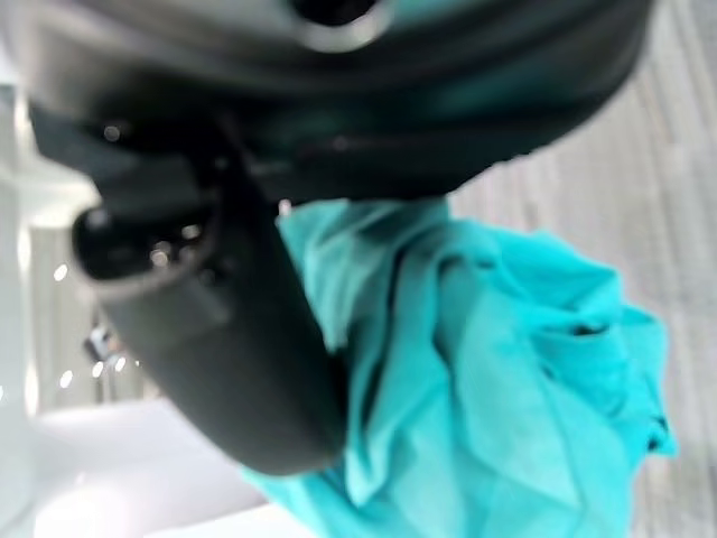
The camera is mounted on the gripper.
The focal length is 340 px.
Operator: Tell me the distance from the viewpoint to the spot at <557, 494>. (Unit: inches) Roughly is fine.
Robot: About 3 in from the camera.
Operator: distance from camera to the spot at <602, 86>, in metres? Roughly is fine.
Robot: Approximately 0.05 m.
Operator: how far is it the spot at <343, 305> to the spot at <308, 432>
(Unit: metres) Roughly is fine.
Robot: Just about 0.03 m.
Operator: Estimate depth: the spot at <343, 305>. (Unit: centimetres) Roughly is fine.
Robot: That's 9 cm.
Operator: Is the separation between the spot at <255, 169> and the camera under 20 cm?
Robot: yep
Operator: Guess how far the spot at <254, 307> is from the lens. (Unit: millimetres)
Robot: Maybe 69 mm.
